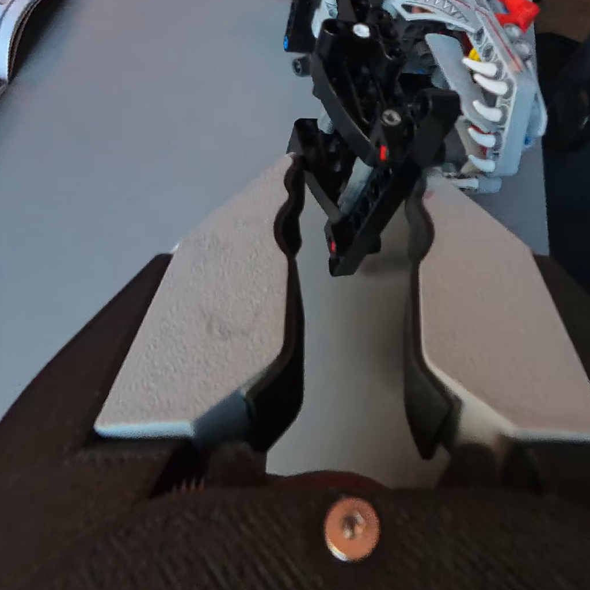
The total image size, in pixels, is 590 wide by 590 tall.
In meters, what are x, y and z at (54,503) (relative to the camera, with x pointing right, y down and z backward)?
(-0.028, 0.023, -0.066)

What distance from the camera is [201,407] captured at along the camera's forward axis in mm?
72

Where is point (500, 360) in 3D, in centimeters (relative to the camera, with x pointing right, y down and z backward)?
(3.3, 1.0, -7.2)

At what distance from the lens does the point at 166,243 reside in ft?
0.58

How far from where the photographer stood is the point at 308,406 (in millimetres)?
163

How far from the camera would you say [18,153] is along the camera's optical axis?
0.611 ft

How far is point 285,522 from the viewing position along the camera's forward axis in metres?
0.06

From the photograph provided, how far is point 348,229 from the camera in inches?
5.33

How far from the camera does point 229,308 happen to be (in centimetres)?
8.6

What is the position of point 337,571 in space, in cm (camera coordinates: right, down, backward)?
(0.5, 2.7, -5.3)

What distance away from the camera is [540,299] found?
8.0cm

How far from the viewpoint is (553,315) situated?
7.7 cm
